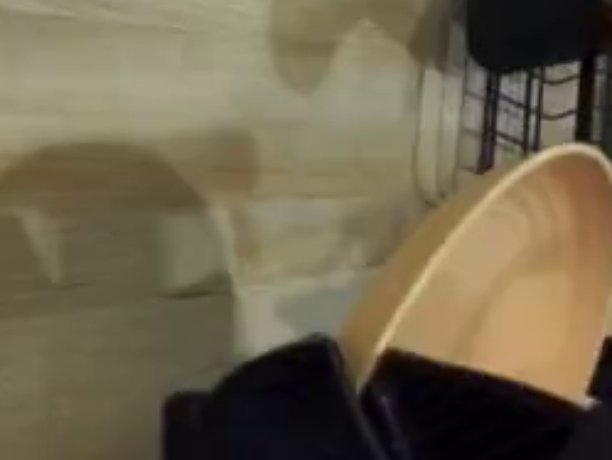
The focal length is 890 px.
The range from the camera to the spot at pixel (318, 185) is 548 mm.
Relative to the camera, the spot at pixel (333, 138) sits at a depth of 560 mm.
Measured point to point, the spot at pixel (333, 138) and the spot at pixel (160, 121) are 137 mm apart.
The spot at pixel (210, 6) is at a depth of 485 mm.
